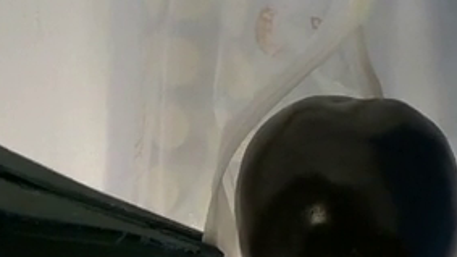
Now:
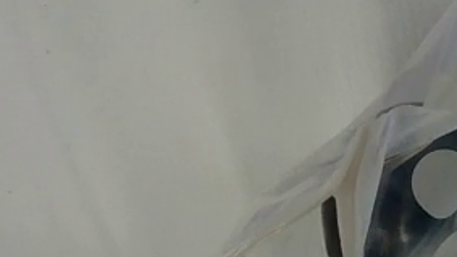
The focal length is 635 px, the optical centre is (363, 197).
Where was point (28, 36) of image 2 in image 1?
out of view
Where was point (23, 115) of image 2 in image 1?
out of view
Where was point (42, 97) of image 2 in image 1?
out of view
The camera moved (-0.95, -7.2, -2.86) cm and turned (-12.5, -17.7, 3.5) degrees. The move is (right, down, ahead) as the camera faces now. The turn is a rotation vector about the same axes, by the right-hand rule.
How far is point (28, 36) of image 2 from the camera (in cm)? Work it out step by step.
Match in image 1: out of view, so can't triangulate
Depth by eye ≈ 41.2 cm
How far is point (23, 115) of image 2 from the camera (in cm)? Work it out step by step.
Match in image 1: out of view, so can't triangulate
Depth by eye ≈ 46.1 cm
